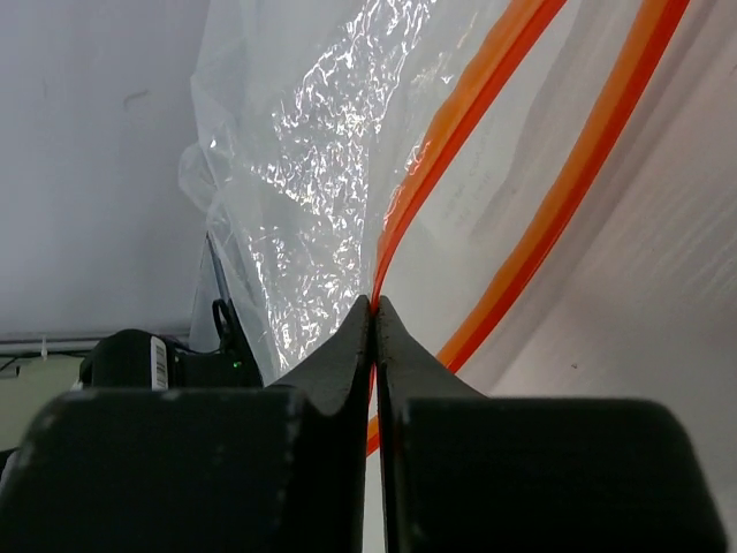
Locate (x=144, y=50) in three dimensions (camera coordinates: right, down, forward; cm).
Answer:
(-27.0, -24.7, 50.9)

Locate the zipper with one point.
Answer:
(461, 115)

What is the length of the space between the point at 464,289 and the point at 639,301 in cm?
8.3

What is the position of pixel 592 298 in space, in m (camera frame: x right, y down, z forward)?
(0.073, 0.011, 0.159)

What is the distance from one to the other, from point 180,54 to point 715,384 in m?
0.589

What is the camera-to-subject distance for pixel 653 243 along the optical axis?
14.2cm

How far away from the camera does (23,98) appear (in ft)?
1.616

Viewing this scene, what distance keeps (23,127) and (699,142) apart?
639 millimetres

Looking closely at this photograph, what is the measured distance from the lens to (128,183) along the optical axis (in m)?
0.589

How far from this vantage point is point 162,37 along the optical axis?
1.668ft

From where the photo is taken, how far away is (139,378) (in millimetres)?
384

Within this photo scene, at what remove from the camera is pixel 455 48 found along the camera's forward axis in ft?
0.725

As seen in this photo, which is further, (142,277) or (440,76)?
(142,277)

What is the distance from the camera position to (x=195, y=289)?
0.723 metres

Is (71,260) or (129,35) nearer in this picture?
(129,35)

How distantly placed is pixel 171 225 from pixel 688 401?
0.653 m

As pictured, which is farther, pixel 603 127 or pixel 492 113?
pixel 492 113

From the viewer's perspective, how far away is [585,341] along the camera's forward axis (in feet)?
0.524
